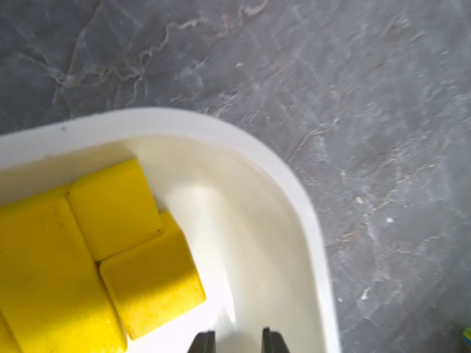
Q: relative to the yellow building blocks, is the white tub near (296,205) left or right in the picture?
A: right
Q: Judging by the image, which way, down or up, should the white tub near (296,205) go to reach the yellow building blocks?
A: down
